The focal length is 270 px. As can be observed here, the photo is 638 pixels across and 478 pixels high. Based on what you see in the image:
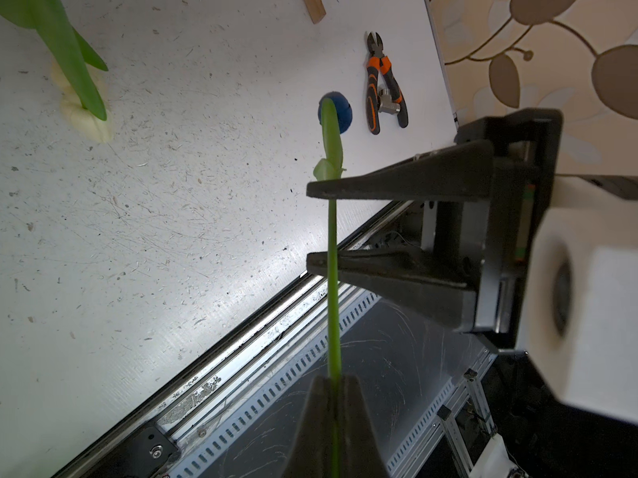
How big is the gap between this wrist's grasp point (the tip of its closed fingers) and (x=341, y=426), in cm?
2.3

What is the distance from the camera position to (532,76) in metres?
0.504

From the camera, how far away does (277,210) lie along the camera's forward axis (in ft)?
1.373

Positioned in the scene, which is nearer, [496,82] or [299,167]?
[299,167]

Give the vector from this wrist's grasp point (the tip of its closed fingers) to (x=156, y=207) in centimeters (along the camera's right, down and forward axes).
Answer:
(-20.8, -8.7, 25.2)

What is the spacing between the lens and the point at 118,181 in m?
0.327

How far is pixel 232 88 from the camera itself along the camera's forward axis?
1.219 feet

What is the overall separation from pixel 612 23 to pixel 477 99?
0.763 feet

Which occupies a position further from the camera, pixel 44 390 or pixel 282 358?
pixel 282 358

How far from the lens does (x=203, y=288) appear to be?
382 millimetres

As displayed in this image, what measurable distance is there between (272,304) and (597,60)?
26.40 inches

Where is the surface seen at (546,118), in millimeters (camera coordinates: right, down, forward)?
(97, -48, 107)

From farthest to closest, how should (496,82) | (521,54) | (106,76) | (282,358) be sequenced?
(496,82)
(521,54)
(282,358)
(106,76)

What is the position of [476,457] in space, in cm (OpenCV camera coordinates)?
(45.4, 58.9, 73.7)

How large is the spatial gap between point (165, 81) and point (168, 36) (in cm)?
4.9

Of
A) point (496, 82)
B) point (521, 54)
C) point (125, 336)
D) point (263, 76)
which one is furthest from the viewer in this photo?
point (496, 82)

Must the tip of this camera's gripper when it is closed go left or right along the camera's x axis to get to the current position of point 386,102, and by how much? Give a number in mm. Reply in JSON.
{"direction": "right", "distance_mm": 116}

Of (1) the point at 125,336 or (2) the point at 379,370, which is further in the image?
(2) the point at 379,370

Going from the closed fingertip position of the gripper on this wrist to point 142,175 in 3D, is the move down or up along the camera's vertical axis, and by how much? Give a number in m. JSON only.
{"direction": "up", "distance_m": 0.123}

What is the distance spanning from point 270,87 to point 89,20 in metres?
0.198

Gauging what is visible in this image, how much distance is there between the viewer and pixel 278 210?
420mm

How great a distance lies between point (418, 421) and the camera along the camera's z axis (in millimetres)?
623

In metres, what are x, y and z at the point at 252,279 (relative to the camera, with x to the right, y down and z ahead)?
(-0.100, 0.057, 0.412)

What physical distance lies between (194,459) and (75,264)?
293 millimetres

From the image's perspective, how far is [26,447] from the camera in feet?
1.034

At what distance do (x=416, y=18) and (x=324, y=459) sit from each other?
66.1 cm

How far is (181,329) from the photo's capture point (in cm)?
37.5
